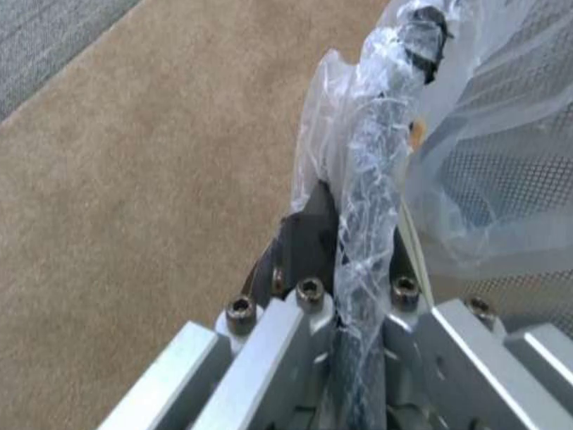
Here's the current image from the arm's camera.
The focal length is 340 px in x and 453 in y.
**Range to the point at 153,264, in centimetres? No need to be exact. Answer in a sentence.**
Measured from the camera, the point at 153,264 is 46 cm away.

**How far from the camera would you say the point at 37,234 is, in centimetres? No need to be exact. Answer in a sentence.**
The estimated depth of the point at 37,234 from the camera is 44 cm.

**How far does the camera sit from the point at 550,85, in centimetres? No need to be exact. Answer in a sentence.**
The z-distance from the camera to the point at 550,85 is 16 cm.

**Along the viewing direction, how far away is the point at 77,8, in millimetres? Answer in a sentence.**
Measured from the camera, the point at 77,8 is 615 mm away.

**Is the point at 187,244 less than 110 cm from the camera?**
yep

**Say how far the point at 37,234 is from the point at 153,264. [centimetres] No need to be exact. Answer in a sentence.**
The distance separating the point at 37,234 and the point at 153,264 is roughly 14 cm.

